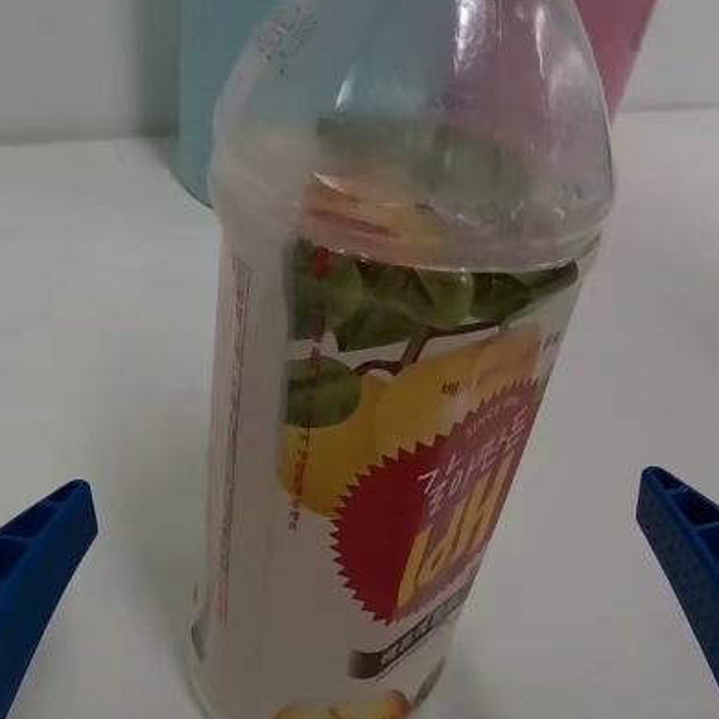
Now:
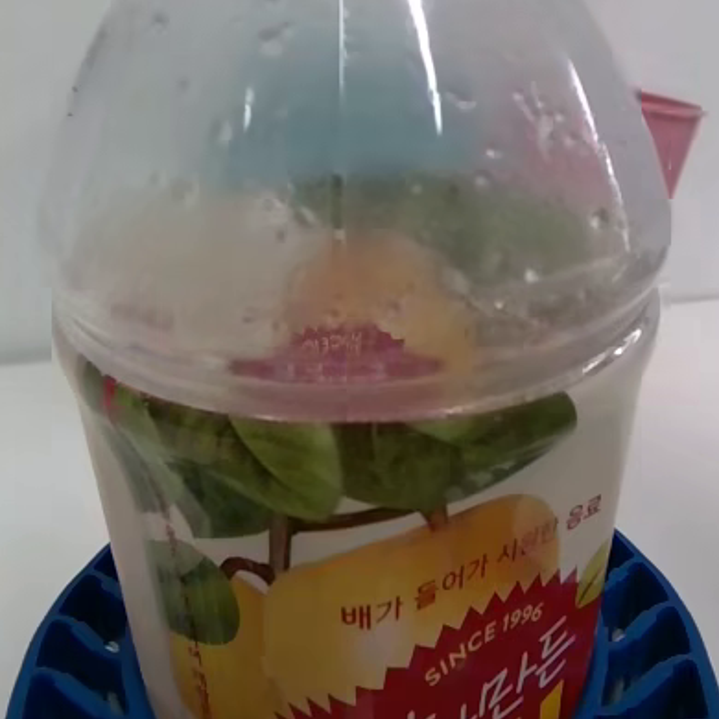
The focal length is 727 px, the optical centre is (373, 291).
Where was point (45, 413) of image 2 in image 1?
[8, 184]
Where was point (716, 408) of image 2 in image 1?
[703, 191]
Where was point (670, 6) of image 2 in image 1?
out of view
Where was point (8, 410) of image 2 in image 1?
out of view
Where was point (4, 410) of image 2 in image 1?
out of view
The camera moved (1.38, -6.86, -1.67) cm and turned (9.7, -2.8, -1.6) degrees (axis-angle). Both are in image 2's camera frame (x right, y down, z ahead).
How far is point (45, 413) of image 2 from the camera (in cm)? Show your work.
In image 1: (8, 184)
Lens distortion: small
Without the rotation = (8, 184) rotated by (-9.7, 2.8, 1.6) degrees = (57, 300)
Shift in y = 300 - 413 = -113 px
Pixels from centre = 300 - 291 = 9 px
Depth = (focal length · move down - pixels from centre · move ahead) / shift = (727 · (-6.86) - 9 · (-1.67)) / (-113) = (-4987.22 - (-15.03)) / (-113) = -4972.19 / (-113) = 44.0 cm
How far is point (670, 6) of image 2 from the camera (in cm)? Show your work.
In image 1: out of view, so can't triangulate
Depth ≈ 59.8 cm
